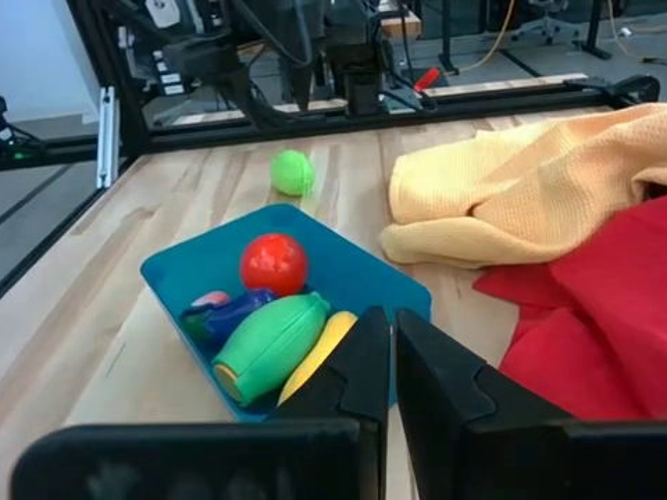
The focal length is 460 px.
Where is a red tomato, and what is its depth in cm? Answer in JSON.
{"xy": [274, 259], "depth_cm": 33.1}
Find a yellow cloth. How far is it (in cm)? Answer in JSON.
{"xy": [503, 196], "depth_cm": 36.2}
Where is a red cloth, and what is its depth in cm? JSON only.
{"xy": [660, 327], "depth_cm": 22.0}
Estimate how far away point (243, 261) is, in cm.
33.6
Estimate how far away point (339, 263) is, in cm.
33.0
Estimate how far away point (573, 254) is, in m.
0.296
